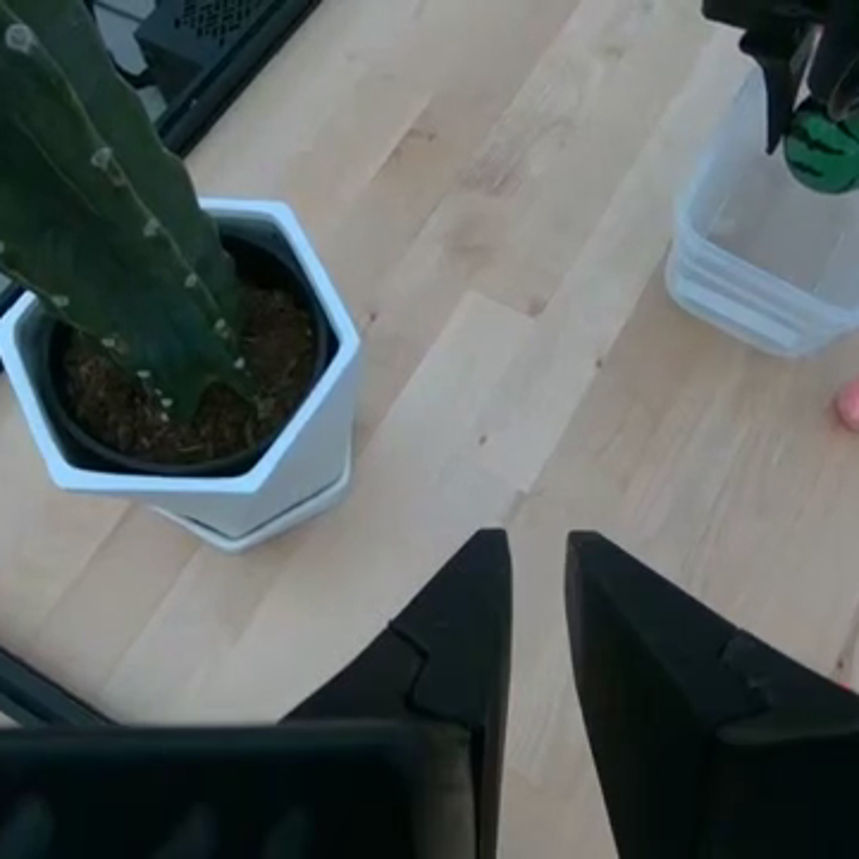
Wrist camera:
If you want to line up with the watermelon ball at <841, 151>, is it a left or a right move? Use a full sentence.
The lateral correction needed for the watermelon ball at <841, 151> is to the right.
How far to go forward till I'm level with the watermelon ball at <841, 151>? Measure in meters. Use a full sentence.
The remaining forward travel before the fingers are even with the watermelon ball at <841, 151> is 0.340m.
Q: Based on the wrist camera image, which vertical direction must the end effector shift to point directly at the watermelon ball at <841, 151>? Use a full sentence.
Seen from the hand camera, aiming at the watermelon ball at <841, 151> calls for a shift up.
